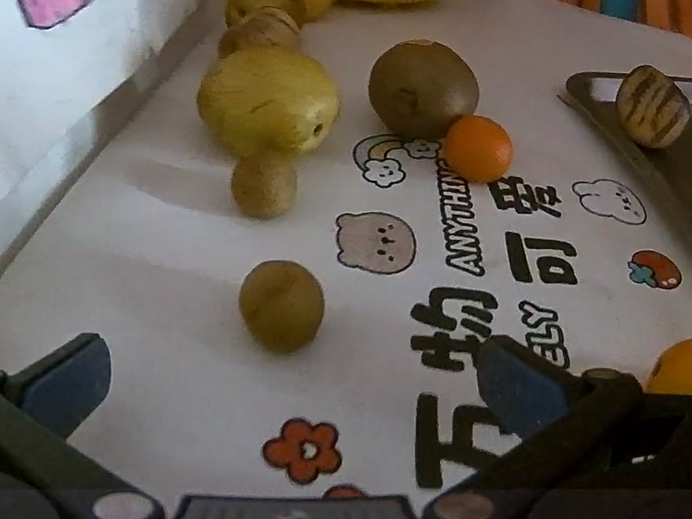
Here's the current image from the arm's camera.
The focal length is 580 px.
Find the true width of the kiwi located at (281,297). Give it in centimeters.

around 2.6 cm

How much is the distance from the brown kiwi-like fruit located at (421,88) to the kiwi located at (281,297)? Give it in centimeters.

around 14.3 cm

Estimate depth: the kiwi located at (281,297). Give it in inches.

around 6.8 in

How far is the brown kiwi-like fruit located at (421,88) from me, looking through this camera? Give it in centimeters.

around 27.1 cm

